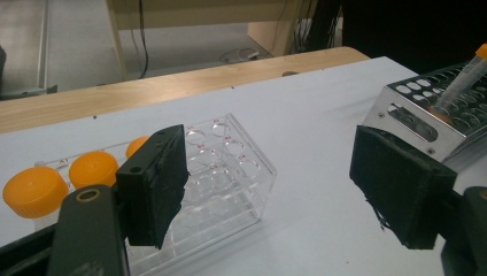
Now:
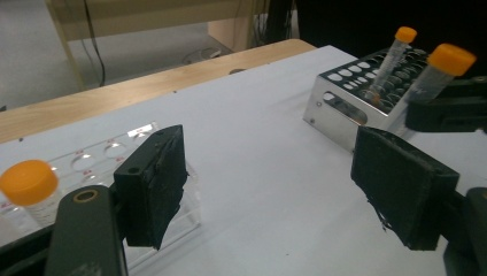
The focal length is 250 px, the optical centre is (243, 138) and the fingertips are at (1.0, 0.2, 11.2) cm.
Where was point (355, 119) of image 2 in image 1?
[421, 134]
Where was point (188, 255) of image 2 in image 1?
[250, 249]
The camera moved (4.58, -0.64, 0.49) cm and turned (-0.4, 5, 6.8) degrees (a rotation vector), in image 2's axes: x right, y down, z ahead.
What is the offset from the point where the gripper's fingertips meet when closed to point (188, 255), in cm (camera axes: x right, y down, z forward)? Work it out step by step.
Same point in image 1: (250, 249)
Lens distortion: small
With the camera's turn undone = (250, 249) rotated by (0.4, -5, -6.8) degrees = (241, 247)
Disparity in x = 241 − 188 = 53 px
Pixels from centre = 241 − 243 = -2 px
Depth = (focal length × move right − pixels from centre × move ahead) / disparity = (250 × 4.58 − (-2) × 0.49) / 53 = (1145 − (-0.98)) / 53 = 1145.98 / 53 = 21.6 cm
Right of the camera = (x − centre x) × depth / focal length = (188 − 243) × 21.6 / 250 = -4.8 cm
Down from the camera = (y − centre y) × depth / focal length = (255 − 138) × 21.6 / 250 = 10.1 cm
Offset = (right, down, depth) − fingertips = (-4.8, 10.1, 21.6) − (1.0, 0.2, 11.2) = (-5.8, 9.9, 10.4) cm
Between the fingers? no
